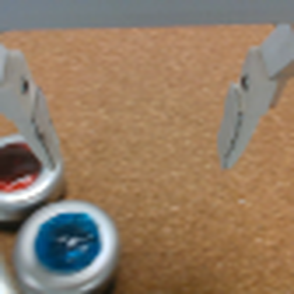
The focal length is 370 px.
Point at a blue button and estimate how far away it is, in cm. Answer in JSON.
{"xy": [68, 243], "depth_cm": 23.6}
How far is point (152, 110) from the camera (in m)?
0.38
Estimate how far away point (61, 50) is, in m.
0.42
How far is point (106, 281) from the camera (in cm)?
23.8
